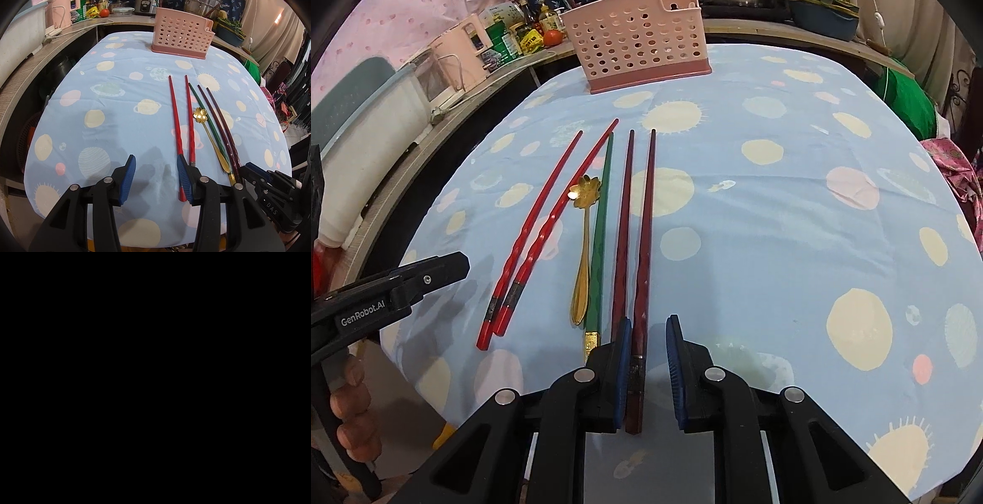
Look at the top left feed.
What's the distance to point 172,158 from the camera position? That's 15.9 centimeters.
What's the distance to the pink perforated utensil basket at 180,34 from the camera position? That's 26.3 centimeters.
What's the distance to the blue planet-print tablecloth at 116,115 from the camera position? That's 18.0 centimeters.
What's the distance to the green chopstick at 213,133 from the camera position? That's 18.8 centimeters.
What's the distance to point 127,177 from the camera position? That's 8.7 centimeters.
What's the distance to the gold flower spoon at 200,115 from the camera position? That's 19.8 centimeters.
